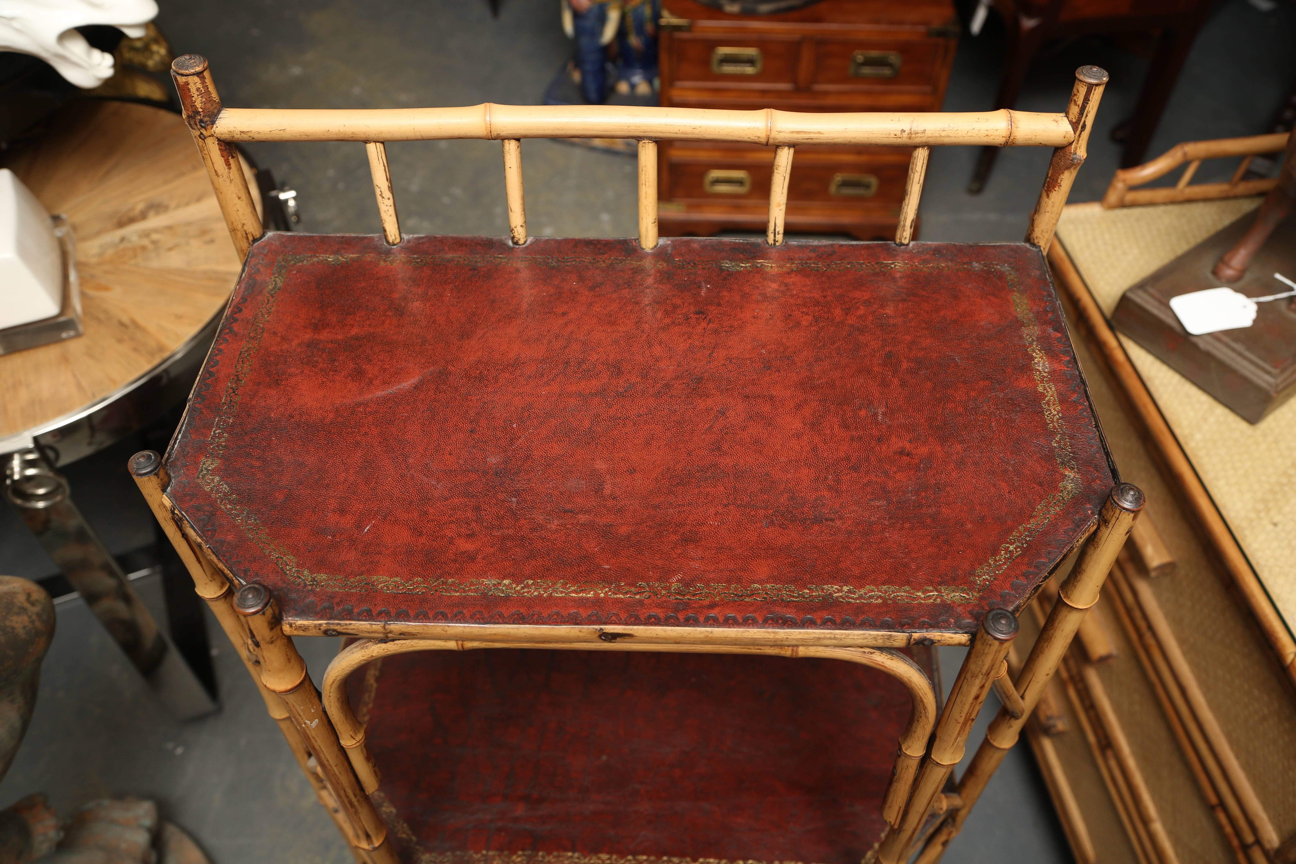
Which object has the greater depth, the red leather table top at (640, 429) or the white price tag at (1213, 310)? Looks like the white price tag.
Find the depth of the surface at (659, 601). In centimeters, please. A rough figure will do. 78 cm from the camera.
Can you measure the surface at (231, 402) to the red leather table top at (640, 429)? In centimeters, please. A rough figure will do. Around 26 cm.
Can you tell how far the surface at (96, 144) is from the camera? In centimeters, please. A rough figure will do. Approximately 126 cm.
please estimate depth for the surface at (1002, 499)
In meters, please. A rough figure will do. Estimated at 0.82 m.
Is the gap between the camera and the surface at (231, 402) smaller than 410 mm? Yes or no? no
